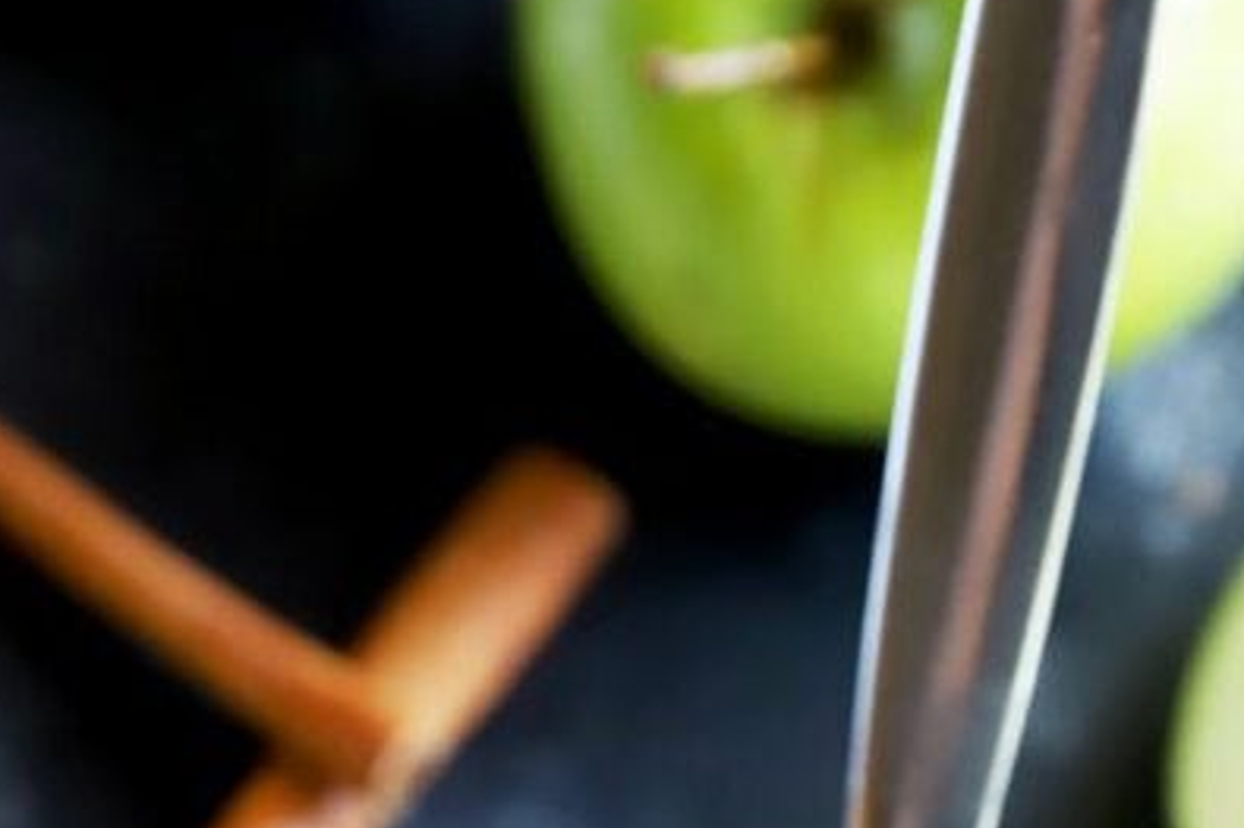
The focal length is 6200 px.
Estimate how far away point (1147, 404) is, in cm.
54.4
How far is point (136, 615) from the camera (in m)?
0.534
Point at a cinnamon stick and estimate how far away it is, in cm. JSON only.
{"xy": [429, 697], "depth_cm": 53.1}
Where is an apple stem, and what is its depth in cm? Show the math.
Position in the image: (747, 64)
Opposite edges: (644, 77), (845, 51)
Size in the image = √((845 − 644)² + (77 − 51)²) = 203 px
Physical size ≈ 1.6 cm
Depth = focal length × physical size / size in the image = 6200 × 1.6 / 203 = 48.9 cm
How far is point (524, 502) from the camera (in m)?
0.537
